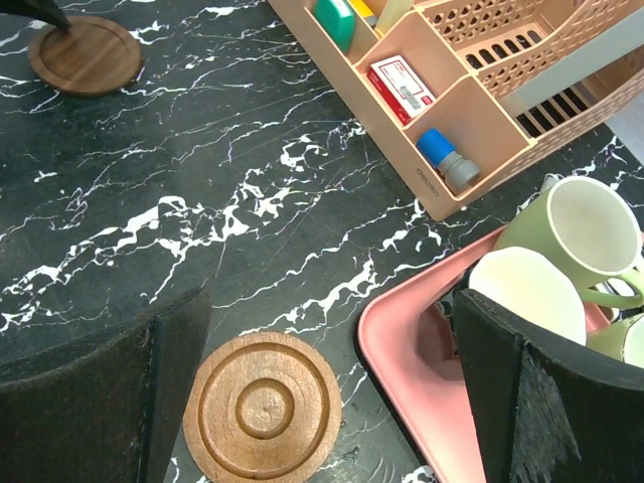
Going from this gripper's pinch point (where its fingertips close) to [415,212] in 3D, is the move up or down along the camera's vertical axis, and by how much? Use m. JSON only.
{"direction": "up", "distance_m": 0.046}

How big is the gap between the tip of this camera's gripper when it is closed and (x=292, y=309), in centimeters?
20.4

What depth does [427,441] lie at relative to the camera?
323 mm

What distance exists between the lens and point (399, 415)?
12.65 inches

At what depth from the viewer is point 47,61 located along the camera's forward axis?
39.2cm

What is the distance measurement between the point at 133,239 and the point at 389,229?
21.3 centimetres

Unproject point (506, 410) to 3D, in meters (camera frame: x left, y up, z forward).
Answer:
(-0.043, -0.039, 0.098)

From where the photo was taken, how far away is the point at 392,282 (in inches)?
14.76

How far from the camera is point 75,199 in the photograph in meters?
0.35

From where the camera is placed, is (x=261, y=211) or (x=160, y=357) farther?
(x=261, y=211)

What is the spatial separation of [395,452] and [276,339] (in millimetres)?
123

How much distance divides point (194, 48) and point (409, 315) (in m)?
0.33

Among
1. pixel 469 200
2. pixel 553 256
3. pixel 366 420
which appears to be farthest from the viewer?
pixel 469 200

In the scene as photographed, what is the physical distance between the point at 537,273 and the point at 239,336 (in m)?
0.22

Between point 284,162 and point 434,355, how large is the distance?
0.21 m

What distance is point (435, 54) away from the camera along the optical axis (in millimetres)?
394

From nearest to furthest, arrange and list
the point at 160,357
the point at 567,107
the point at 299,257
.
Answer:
1. the point at 160,357
2. the point at 299,257
3. the point at 567,107

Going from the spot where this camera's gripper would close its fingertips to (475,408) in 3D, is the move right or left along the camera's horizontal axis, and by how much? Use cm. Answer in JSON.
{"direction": "right", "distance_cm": 4.1}

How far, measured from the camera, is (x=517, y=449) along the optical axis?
91 mm

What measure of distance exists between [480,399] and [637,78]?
413mm

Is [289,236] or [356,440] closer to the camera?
[356,440]

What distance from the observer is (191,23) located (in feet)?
1.47

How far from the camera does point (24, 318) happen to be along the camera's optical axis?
1.025ft

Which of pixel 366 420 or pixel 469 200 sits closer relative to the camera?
pixel 366 420

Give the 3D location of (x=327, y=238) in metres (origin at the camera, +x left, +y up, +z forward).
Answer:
(-0.005, 0.002, 0.380)

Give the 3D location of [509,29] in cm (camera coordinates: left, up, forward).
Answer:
(-24.0, 27.1, 54.2)

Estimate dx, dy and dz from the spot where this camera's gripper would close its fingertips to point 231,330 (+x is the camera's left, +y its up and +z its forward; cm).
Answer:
(7.0, -4.8, 18.5)
